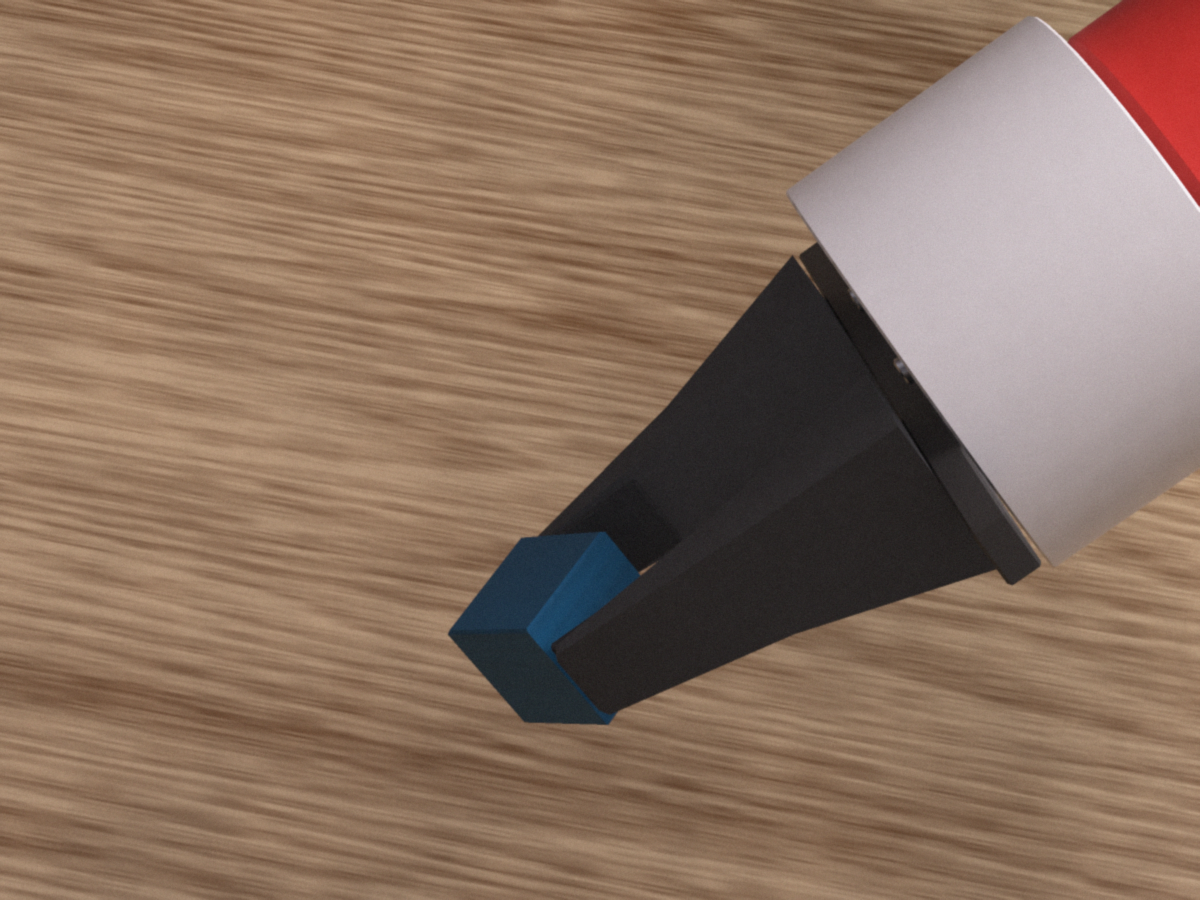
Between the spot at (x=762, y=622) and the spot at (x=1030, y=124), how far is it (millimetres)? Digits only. 90
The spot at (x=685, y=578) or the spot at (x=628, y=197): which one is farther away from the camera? spot at (x=628, y=197)
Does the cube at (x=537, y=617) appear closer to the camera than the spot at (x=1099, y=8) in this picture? yes
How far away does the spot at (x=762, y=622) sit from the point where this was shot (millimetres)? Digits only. 401
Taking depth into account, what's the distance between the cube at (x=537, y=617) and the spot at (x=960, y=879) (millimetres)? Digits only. 238
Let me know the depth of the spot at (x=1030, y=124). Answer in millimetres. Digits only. 384
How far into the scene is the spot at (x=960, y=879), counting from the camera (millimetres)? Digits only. 613
